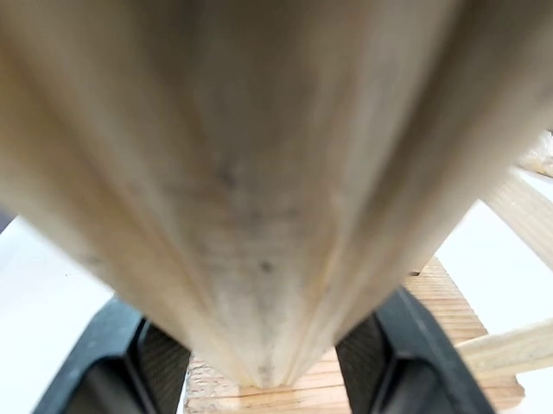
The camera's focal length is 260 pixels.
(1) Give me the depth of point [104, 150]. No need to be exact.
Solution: I'd say 37 millimeters.
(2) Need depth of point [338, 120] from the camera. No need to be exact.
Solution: It's 35 millimeters away.
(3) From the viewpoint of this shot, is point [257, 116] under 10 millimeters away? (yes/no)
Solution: no
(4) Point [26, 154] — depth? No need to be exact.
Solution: That's 37 millimeters.
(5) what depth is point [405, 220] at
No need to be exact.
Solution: Estimated at 47 millimeters.
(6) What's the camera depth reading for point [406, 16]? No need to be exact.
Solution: That's 29 millimeters.
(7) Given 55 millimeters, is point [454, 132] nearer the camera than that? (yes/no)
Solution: yes
